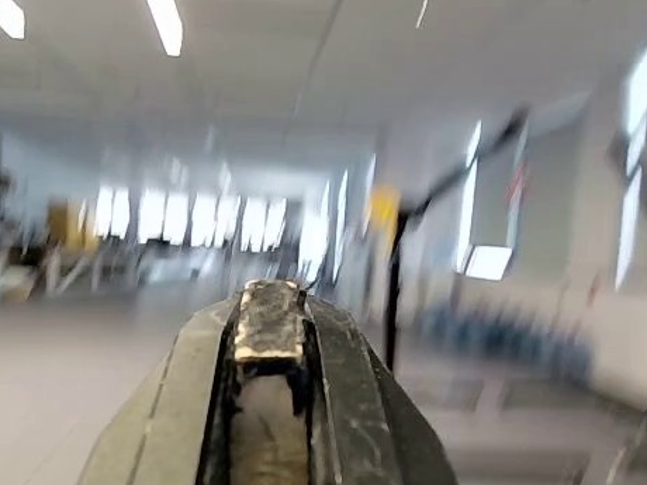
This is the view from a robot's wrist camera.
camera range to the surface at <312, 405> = 2.6 inches.
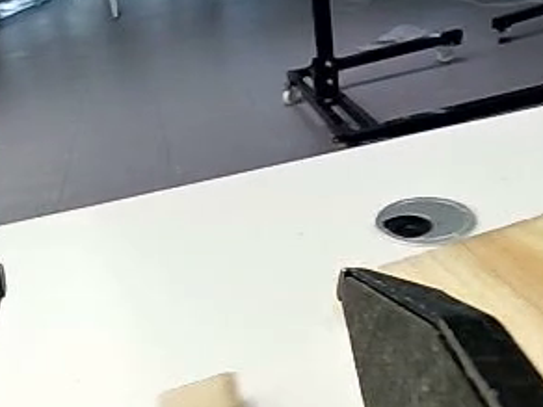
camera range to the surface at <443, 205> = 15.2 inches.
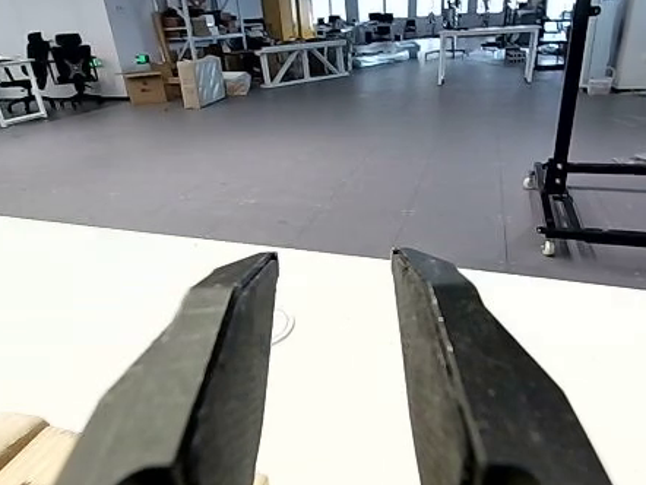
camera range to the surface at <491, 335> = 2.6 inches.
